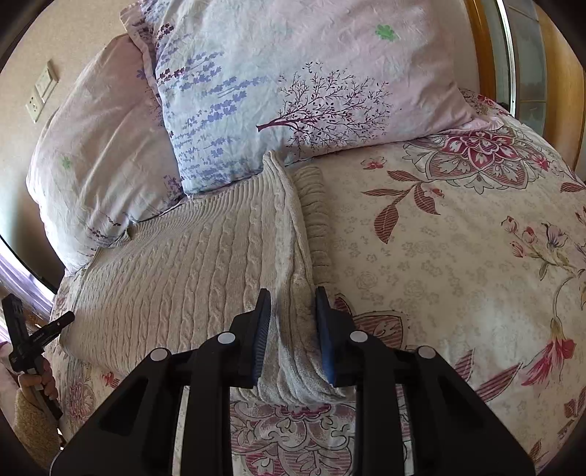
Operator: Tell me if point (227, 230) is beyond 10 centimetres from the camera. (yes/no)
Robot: yes
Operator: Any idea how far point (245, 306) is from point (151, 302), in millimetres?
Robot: 98 millimetres
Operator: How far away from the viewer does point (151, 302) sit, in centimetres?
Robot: 16.3 centimetres
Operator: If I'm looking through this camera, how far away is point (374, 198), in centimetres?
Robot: 18.2 centimetres
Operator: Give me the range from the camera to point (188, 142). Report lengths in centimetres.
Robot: 23.8 centimetres
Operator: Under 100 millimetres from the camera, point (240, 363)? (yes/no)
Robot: yes
